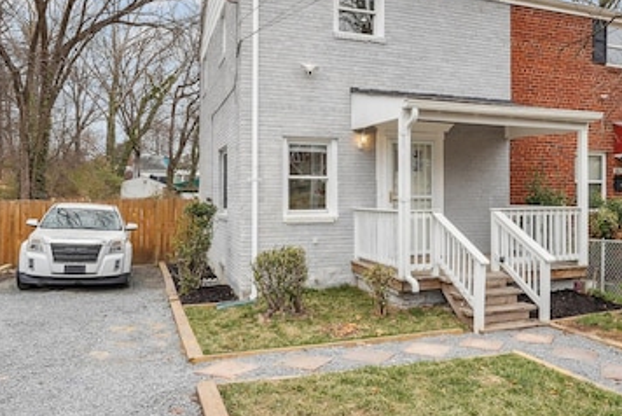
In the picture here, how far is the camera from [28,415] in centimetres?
496

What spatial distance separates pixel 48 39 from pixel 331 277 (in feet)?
46.3

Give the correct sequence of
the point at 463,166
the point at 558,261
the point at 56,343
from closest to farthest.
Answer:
the point at 56,343, the point at 558,261, the point at 463,166

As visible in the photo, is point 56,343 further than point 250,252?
No

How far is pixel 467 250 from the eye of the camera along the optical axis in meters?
7.66

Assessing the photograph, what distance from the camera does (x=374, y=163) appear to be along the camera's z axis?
10064 mm

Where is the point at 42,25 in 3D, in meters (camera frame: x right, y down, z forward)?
(-8.14, -5.63, 18.51)

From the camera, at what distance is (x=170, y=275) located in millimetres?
12841

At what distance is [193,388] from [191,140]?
1135 inches

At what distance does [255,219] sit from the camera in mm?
9539

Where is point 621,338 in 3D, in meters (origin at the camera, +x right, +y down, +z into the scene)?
(3.89, 1.64, 6.57)

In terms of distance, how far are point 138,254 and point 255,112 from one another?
7.61 metres

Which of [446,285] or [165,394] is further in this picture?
[446,285]

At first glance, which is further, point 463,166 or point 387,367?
point 463,166

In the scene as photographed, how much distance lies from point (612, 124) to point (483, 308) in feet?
24.8

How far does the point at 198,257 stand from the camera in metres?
10.9

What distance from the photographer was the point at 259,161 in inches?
376

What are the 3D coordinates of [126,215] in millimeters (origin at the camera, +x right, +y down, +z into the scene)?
(-4794, 208, 15632)

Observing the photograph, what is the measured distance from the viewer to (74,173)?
1041 inches

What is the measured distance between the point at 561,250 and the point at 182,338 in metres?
5.97

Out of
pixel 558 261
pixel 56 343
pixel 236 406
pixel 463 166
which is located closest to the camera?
pixel 236 406

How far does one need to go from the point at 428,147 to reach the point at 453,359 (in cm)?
513

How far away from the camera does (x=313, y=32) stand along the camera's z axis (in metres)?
9.87
